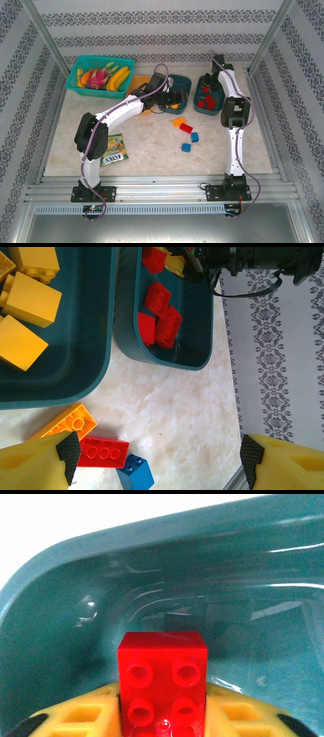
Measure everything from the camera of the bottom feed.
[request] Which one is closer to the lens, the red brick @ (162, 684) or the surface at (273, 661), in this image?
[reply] the red brick @ (162, 684)
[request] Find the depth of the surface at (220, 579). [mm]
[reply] 93 mm
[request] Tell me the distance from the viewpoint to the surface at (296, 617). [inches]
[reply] 3.6 in
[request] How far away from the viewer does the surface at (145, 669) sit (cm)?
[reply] 7.2 cm
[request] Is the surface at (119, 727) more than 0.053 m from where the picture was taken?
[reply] yes
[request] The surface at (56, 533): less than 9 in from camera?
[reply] yes
